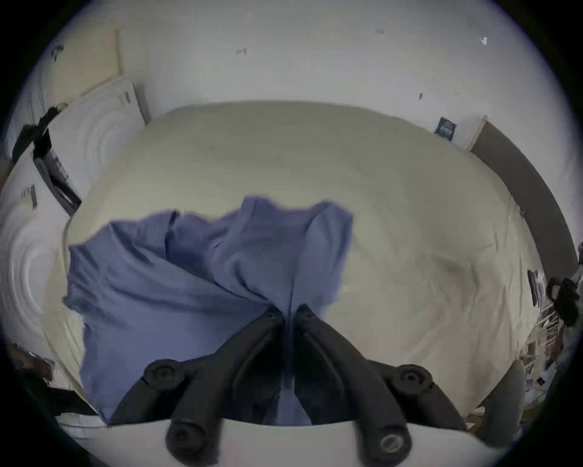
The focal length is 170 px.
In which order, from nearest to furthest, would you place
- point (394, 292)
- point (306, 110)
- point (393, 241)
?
point (394, 292) → point (393, 241) → point (306, 110)

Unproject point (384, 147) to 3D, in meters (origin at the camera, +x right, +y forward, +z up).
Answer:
(0.268, 0.411, 0.251)

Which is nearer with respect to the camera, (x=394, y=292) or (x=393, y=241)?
(x=394, y=292)

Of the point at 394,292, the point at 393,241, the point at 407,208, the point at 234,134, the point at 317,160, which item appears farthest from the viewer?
the point at 234,134

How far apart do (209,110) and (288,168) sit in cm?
60.8

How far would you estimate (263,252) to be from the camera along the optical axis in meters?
0.20

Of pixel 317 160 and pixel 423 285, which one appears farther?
pixel 317 160

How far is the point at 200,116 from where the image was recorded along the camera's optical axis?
52.6cm

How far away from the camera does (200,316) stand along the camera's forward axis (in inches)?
6.47

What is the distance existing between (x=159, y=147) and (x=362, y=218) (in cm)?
57.9

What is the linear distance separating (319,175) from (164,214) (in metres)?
0.28

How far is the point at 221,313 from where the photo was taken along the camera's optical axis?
0.17 meters

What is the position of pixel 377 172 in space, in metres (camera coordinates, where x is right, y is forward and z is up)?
(0.184, 0.325, 0.132)

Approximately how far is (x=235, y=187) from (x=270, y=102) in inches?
26.18

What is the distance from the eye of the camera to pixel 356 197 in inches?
10.80

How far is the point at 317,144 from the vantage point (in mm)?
375

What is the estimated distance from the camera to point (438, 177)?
36.2 cm

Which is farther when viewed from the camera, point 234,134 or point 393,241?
point 234,134

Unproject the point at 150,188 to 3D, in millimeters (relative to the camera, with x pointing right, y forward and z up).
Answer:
(-303, 279, 97)

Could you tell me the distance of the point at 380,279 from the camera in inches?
7.90

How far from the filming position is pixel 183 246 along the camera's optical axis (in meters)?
0.20

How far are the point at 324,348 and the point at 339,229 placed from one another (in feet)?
0.60

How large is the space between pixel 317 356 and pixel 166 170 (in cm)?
43.6
